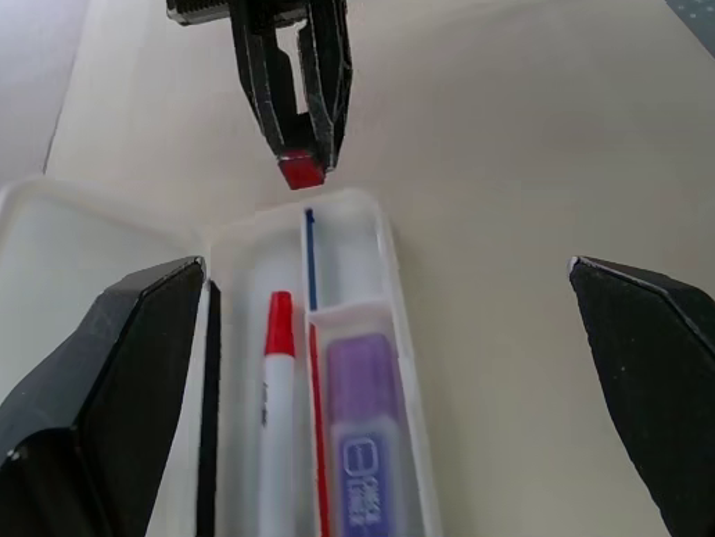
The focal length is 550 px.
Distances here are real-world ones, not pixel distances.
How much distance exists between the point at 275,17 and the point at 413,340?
0.140 meters

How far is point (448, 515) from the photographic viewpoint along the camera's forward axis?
7.60 inches

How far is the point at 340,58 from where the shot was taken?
0.194 m

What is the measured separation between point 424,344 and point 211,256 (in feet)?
0.390

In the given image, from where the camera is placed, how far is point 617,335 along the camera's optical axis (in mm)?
90

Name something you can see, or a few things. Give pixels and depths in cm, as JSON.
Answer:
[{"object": "red marker", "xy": [276, 415], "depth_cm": 21.4}]

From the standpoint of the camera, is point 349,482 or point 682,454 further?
point 349,482

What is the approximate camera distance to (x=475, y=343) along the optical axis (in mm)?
221

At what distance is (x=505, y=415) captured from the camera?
20.4 cm

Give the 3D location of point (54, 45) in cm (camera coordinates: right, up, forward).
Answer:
(-26.2, 19.3, 45.5)

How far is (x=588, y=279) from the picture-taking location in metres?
0.099

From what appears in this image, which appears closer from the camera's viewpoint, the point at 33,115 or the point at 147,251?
the point at 147,251

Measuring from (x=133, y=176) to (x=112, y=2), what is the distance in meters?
0.239

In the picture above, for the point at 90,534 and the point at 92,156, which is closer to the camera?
the point at 90,534

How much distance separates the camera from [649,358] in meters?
0.081

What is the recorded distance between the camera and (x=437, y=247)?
247 mm

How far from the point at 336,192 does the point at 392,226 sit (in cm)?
3.8

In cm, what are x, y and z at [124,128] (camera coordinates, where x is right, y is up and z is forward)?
(-15.8, 9.5, 36.2)
